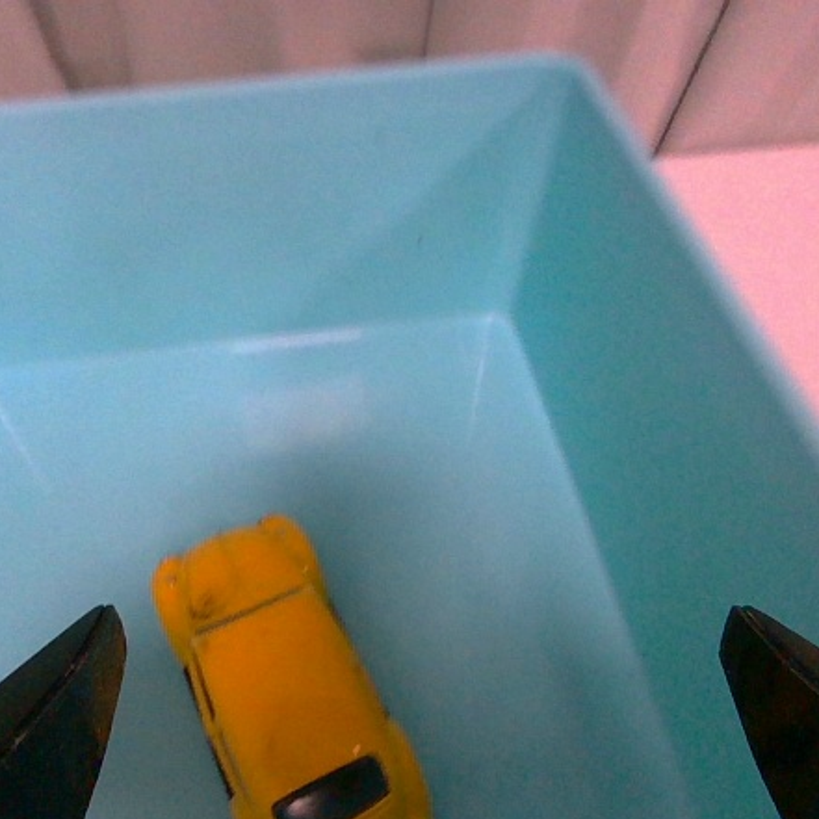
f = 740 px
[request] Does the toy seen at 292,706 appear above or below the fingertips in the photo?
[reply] below
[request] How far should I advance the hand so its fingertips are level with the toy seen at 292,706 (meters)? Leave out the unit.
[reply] 0.043
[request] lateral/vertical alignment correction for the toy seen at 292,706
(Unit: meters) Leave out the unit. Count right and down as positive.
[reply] [-0.021, 0.068]
